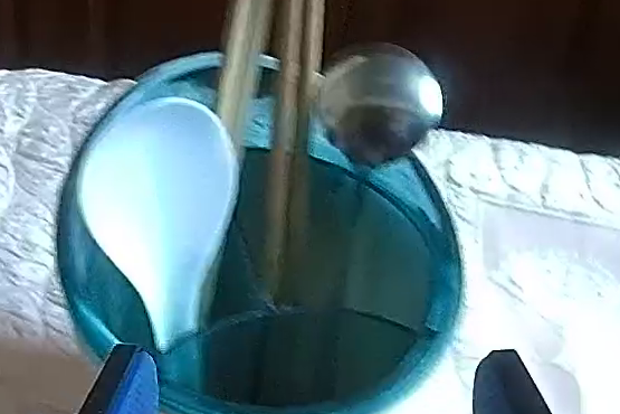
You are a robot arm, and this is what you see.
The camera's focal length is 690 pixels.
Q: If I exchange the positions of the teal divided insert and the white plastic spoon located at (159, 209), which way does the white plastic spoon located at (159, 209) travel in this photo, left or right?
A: right
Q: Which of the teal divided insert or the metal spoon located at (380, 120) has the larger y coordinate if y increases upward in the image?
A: the metal spoon
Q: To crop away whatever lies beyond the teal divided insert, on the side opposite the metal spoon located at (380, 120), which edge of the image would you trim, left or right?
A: left
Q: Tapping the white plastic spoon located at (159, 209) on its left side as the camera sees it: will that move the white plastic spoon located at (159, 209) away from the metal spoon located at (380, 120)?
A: no
